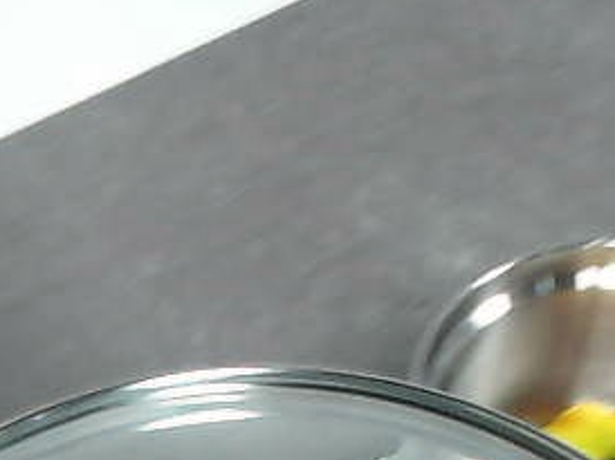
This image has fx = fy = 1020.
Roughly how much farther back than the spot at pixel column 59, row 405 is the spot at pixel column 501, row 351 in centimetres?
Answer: 18.1
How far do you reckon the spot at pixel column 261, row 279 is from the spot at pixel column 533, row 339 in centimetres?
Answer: 23.1
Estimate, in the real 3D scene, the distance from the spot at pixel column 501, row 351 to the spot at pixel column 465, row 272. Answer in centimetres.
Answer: 21.0
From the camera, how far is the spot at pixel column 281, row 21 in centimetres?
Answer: 76.3
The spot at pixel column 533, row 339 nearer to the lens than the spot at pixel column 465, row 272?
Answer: yes
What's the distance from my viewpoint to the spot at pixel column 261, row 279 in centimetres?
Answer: 57.1
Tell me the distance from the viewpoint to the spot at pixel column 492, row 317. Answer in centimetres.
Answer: 35.9
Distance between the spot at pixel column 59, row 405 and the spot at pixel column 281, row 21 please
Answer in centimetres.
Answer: 60.9
